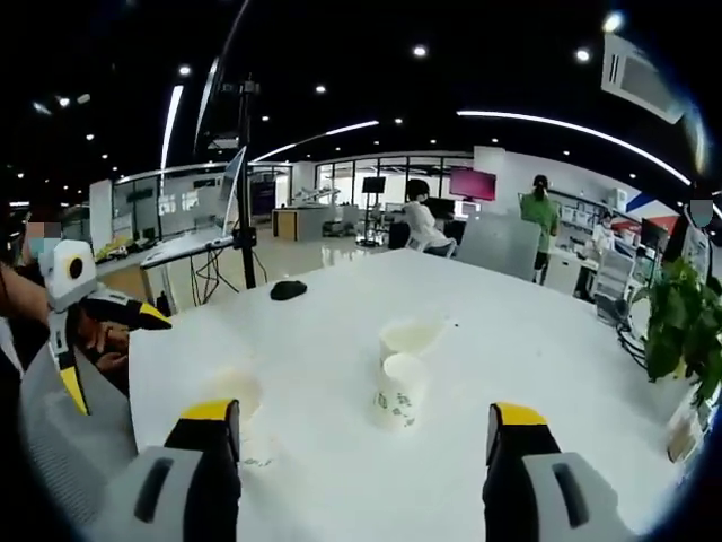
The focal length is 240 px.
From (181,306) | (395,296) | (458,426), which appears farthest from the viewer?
(181,306)

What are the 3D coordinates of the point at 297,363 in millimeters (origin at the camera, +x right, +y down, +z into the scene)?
(-103, 114, 363)

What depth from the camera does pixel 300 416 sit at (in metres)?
0.265

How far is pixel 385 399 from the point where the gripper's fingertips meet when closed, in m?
0.125

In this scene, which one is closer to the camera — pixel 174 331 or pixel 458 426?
pixel 458 426

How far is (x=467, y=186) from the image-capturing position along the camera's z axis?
255.9 cm

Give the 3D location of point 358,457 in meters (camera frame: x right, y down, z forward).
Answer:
(-0.004, 0.179, 0.214)

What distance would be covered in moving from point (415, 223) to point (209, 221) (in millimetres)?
5058

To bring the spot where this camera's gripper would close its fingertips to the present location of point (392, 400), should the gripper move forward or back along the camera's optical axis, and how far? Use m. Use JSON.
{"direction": "forward", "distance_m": 0.102}

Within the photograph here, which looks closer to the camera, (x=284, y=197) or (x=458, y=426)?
(x=458, y=426)

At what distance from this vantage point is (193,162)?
4.180 meters

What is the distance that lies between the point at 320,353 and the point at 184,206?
6.160m

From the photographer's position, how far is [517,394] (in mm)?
290

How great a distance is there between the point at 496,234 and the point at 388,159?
16.784 ft

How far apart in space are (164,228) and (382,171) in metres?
5.647

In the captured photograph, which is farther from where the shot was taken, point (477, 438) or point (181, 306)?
point (181, 306)

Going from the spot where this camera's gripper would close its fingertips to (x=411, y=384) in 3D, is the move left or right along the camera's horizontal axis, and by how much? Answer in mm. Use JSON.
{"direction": "right", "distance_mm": 38}

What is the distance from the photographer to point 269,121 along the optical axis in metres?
3.657

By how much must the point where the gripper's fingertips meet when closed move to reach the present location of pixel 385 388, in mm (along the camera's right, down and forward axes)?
(13, 46, 107)

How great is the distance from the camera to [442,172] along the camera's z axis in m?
4.699

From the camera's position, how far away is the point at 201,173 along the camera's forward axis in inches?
171.81

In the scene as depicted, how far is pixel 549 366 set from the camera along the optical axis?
1.120 ft

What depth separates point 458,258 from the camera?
124.9cm

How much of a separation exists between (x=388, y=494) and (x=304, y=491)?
0.273 ft

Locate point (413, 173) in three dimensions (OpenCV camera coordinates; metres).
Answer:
(1.247, -2.870, 5.159)

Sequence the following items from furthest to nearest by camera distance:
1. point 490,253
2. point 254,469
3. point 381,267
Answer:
1. point 490,253
2. point 381,267
3. point 254,469

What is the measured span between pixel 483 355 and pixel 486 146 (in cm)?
540.1
